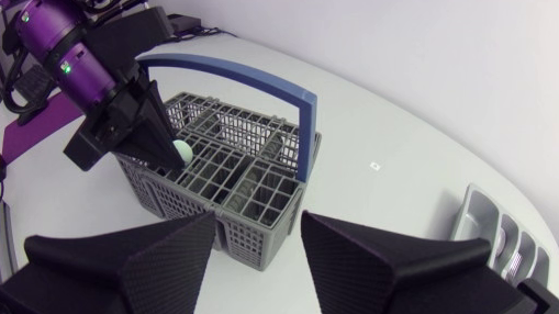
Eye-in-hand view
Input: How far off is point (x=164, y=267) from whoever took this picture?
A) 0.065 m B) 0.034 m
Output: A
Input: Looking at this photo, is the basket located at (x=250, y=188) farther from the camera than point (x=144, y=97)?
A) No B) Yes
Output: B
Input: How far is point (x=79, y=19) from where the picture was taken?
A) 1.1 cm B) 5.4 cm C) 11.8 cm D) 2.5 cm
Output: C
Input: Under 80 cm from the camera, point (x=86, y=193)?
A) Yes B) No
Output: A
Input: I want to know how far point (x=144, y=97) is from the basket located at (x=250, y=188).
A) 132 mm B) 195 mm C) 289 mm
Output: A
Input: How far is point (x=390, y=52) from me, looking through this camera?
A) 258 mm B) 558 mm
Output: B
